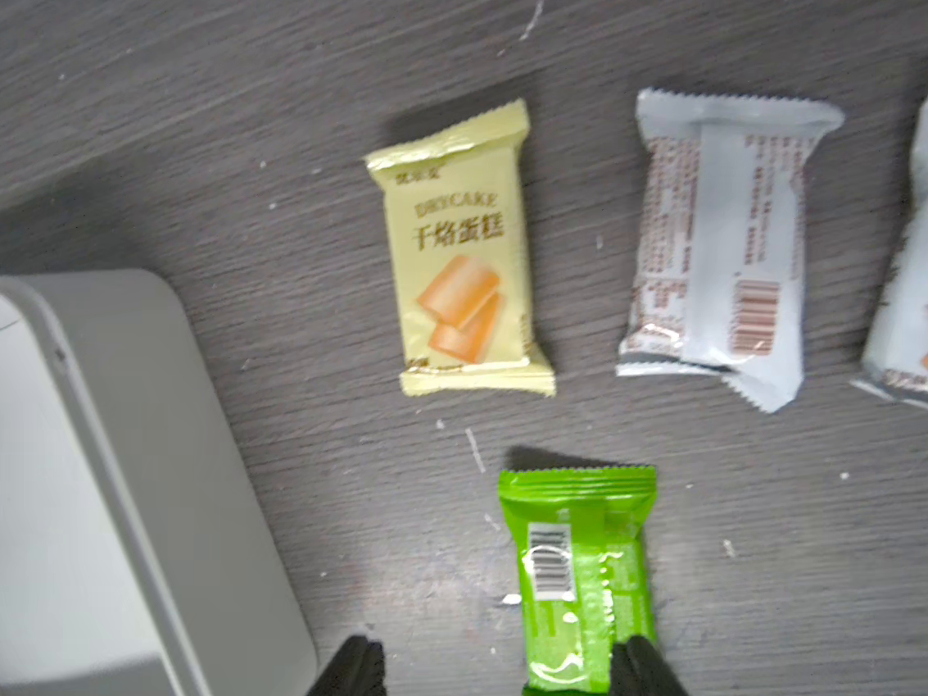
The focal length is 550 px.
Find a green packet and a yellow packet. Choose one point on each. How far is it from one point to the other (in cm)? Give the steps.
Green packet: pixel (575, 512), depth ≈ 19.1 cm
Yellow packet: pixel (445, 177), depth ≈ 17.8 cm
Offset across the image ≈ 11.3 cm
Depth offset = 19.1 - 17.8 = 1.3 cm
Straight-line distance = √(offset across the image² + depth offset²) = √(11.3² + 1.3²) = 11.4 cm
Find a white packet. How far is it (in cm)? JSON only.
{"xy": [717, 284], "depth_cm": 16.5}
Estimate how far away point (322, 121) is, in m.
0.198
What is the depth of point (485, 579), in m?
0.215
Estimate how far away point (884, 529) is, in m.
0.179
